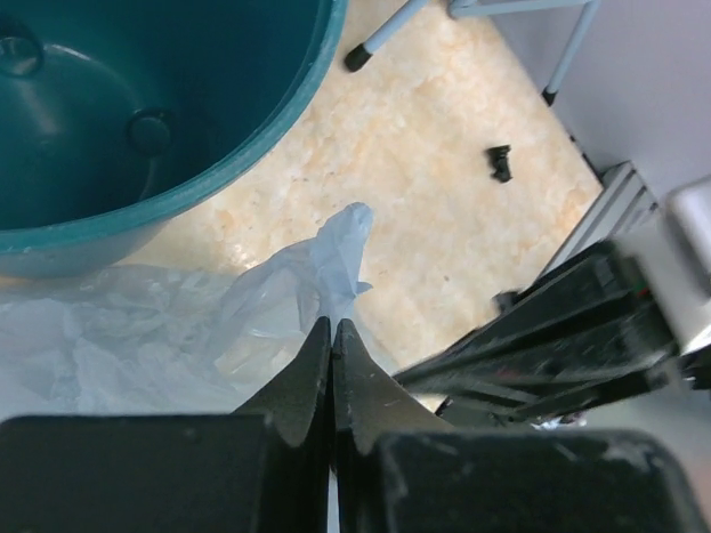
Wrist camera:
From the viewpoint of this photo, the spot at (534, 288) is 9.9 in away.
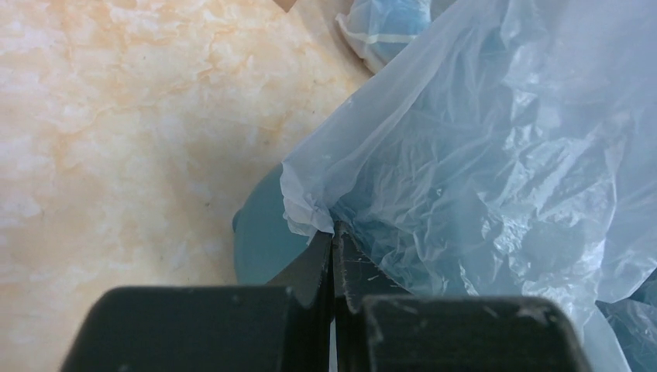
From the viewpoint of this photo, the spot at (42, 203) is 10.0 in away.
